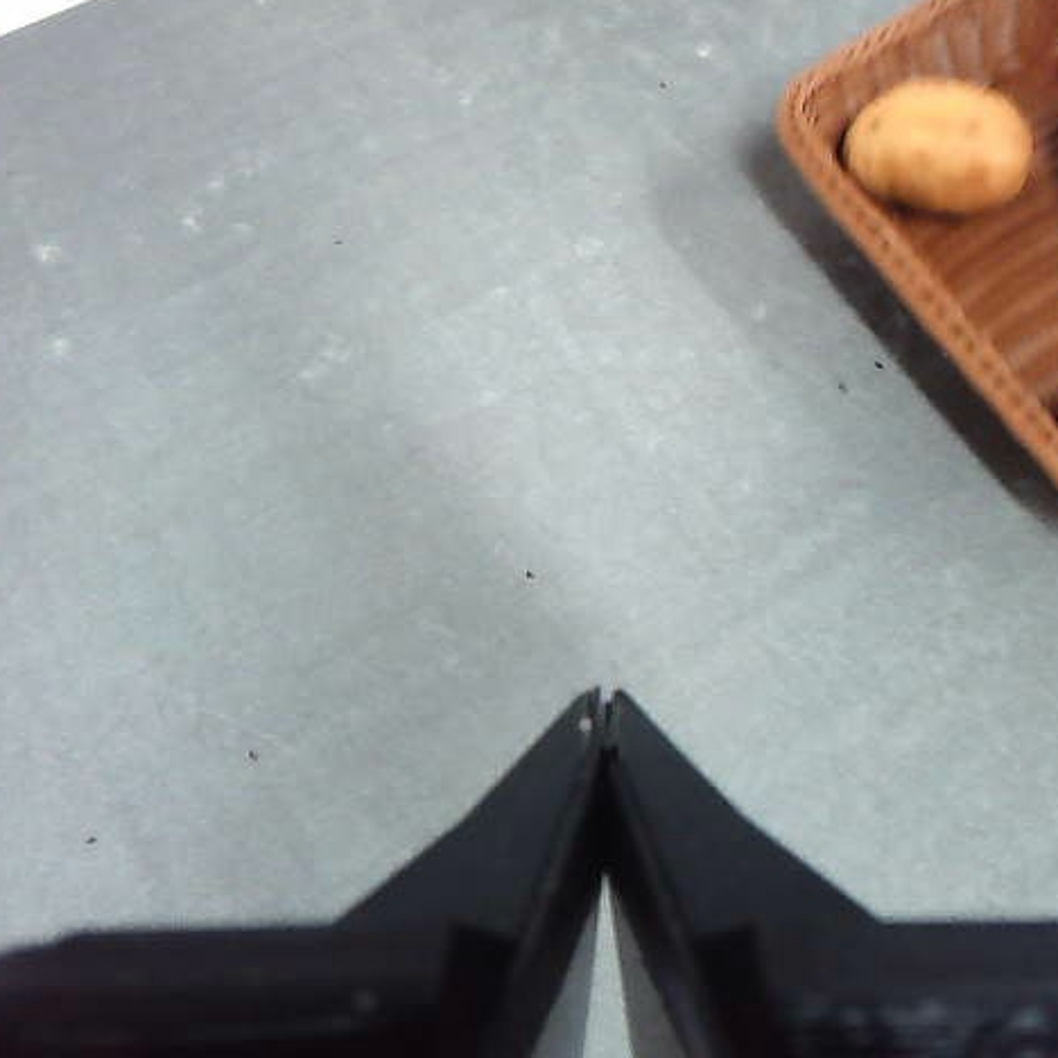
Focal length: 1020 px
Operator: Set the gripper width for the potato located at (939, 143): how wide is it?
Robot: Roughly 9.1 centimeters.
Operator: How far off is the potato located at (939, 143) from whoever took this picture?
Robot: Roughly 52.2 centimeters.
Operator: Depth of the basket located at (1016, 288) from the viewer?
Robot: Roughly 53.7 centimeters.
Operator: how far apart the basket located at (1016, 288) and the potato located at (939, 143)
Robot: Roughly 8.5 centimeters.
